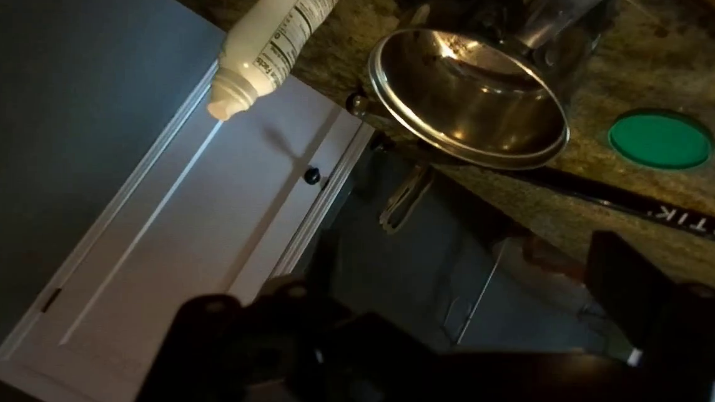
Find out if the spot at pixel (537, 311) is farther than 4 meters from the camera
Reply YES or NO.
NO
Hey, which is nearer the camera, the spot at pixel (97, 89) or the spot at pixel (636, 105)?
The spot at pixel (636, 105)
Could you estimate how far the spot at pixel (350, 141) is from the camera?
2.07 meters
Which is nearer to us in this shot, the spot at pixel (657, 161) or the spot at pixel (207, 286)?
The spot at pixel (657, 161)
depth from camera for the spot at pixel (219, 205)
1.89 meters
